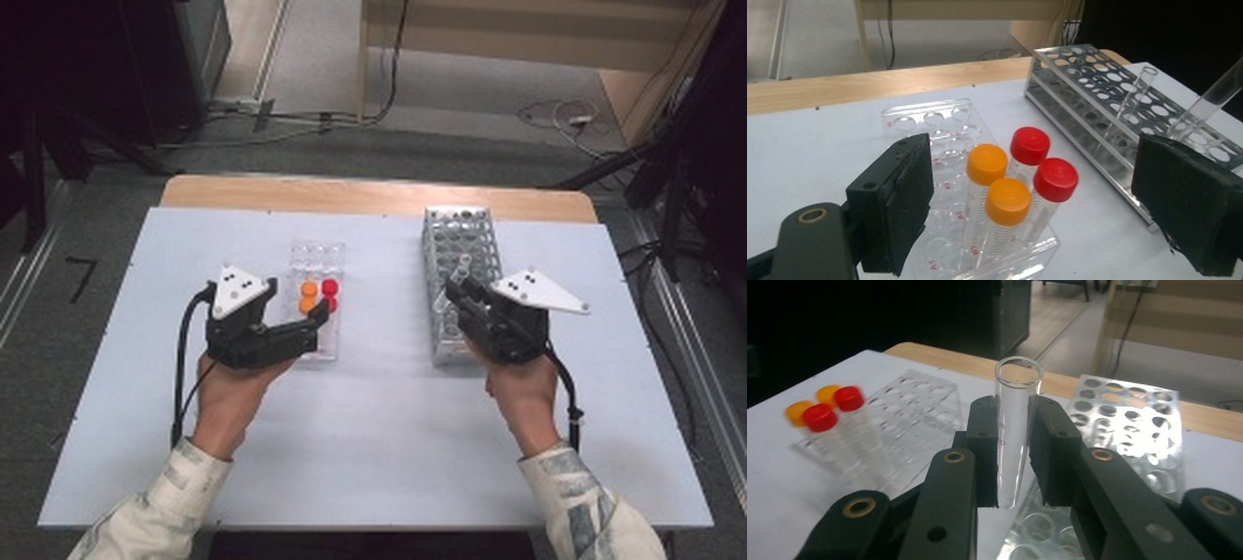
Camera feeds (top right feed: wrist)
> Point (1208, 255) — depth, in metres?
0.067 m
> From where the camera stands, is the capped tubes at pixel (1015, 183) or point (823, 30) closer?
the capped tubes at pixel (1015, 183)
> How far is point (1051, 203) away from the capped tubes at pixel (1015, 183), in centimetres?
2.2 cm
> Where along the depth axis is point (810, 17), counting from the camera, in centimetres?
212.0 cm
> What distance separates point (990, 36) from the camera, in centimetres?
228.5 cm
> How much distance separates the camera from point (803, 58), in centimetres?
169.4 cm
